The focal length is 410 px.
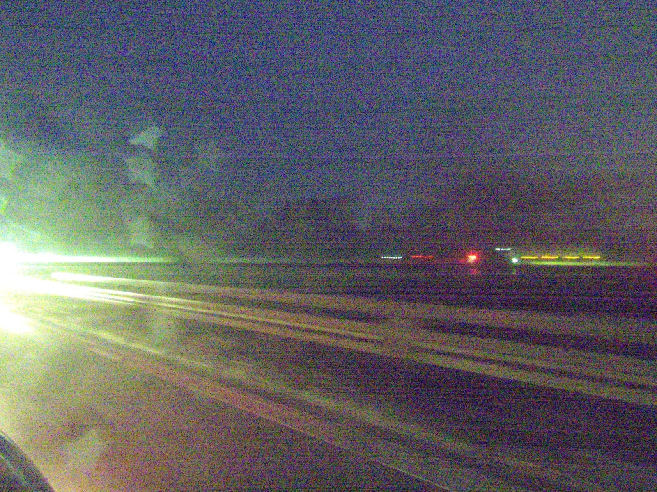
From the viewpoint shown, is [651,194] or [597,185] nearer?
[651,194]

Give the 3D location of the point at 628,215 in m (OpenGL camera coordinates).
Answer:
(5.15, 0.51, -6.96)

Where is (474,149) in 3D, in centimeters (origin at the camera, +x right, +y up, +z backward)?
(265, 171, -741)

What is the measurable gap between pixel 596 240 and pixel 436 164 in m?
3.33

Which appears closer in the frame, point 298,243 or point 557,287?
point 557,287

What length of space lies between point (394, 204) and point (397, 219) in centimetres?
55

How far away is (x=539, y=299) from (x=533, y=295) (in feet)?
3.25

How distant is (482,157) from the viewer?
800 cm

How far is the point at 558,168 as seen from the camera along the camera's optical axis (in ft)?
26.0

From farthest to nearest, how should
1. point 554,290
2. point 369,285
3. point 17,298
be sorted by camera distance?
1. point 369,285
2. point 17,298
3. point 554,290

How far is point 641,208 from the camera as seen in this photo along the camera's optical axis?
653cm

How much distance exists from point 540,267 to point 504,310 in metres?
1.06

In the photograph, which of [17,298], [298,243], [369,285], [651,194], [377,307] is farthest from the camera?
[298,243]

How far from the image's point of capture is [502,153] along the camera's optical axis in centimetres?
781

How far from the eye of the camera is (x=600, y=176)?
7.04 meters

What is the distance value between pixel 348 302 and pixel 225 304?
12.3ft

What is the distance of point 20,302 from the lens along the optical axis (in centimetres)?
1119

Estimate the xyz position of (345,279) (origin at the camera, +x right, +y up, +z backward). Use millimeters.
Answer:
(983, -1877, -23903)

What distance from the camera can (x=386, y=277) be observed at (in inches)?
993

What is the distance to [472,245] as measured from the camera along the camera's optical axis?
8.57m

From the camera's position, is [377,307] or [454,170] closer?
[454,170]

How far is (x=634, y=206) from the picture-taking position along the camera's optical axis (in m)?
6.64

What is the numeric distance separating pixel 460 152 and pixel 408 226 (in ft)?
6.67
